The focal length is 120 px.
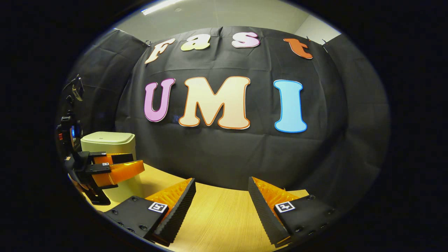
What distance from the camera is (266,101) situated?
47.4 cm

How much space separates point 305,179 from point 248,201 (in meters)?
0.37

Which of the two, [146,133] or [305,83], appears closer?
[305,83]

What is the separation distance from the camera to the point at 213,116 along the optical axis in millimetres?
521

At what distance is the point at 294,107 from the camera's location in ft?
1.47

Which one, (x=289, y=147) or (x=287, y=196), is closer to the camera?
(x=287, y=196)

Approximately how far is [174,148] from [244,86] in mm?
521

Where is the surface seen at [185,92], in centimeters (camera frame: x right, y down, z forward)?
(-19.3, -27.0, 55.4)

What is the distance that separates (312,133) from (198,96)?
60.4cm

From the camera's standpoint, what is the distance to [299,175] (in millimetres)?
478

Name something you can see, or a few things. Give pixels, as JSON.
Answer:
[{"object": "bin", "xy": [108, 142]}]

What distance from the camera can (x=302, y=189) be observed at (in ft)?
1.61

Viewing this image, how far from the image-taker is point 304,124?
1.447 feet

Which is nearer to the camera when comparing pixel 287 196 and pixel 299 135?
pixel 287 196

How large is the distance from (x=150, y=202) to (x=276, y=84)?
0.62m

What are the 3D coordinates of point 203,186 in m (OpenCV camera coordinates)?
(-0.088, 0.277, 0.516)

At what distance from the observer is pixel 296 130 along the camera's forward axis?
1.484ft

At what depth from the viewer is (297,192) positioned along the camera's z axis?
0.48 metres
